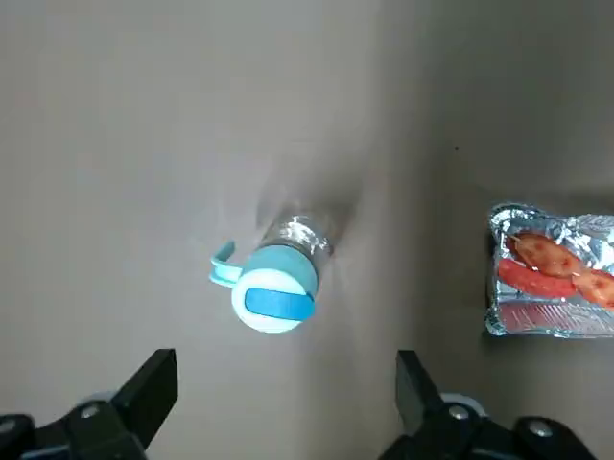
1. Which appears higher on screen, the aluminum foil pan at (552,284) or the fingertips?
The aluminum foil pan at (552,284) is higher in the 2D image.
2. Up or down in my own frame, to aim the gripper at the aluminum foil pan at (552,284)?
It's down in the gripper's frame.
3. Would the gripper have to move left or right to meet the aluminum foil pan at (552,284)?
Looks like right.
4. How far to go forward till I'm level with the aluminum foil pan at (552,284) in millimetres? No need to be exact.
303 millimetres or so.
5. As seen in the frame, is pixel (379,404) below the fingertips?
Yes.
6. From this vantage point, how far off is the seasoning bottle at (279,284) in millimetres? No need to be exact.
Close to 283 millimetres.
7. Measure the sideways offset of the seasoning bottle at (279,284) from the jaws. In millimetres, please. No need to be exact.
16 millimetres left.
